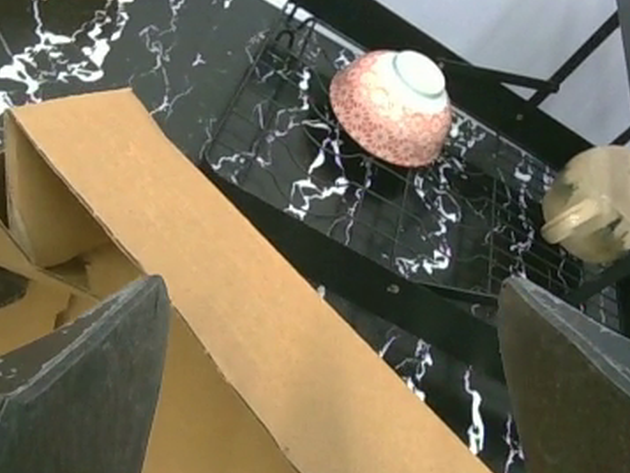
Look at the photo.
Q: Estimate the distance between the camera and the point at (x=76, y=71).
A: I'd estimate 51.4 cm.
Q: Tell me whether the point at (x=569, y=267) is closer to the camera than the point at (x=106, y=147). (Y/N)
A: N.
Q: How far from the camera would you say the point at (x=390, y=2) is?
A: Maybe 67.9 cm.
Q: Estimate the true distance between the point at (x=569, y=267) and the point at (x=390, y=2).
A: 31.7 cm or so.
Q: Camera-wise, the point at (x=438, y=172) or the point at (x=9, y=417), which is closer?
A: The point at (x=9, y=417), by the look of it.
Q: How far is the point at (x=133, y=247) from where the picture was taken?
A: Somewhere near 20.4 cm.
